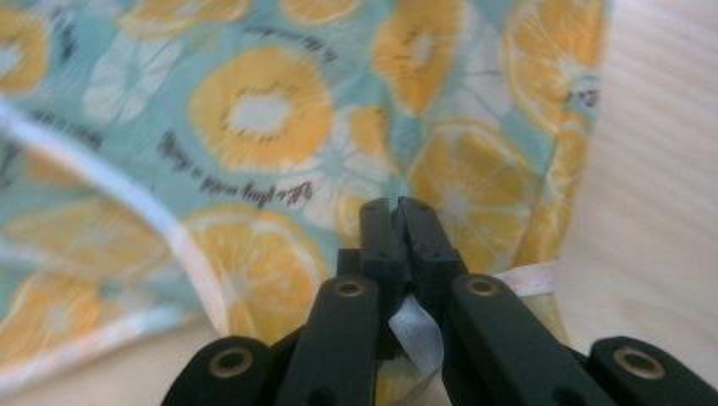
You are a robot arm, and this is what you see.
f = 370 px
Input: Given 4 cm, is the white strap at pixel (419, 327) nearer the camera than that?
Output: No
